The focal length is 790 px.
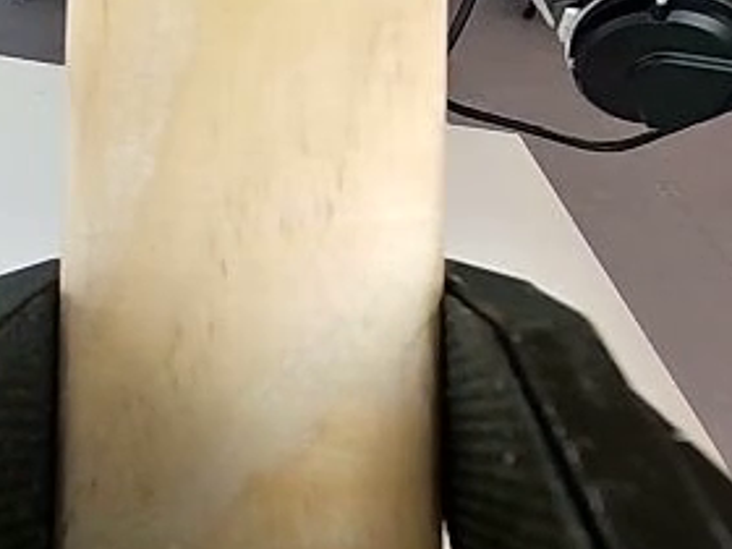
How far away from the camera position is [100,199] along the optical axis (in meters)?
0.08

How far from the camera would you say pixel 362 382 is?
8.1 cm

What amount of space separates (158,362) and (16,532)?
20mm

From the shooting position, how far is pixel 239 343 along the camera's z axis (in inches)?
3.10

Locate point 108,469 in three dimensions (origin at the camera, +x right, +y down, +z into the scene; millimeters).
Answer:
(-26, 20, 77)

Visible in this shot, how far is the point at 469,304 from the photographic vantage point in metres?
0.08

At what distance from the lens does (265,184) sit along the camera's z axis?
0.261ft

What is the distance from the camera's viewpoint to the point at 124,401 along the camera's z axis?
7.7cm

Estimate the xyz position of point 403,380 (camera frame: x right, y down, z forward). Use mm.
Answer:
(3, 10, 82)

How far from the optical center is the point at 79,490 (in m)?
0.08

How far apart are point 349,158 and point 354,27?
1.4cm

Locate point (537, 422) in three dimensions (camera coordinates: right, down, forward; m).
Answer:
(0.013, 0.012, 0.067)

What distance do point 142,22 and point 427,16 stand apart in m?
0.03

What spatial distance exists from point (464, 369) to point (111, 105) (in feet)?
0.14

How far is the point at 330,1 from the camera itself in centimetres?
8.1

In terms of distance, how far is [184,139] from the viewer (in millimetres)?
79

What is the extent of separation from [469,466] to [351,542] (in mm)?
14
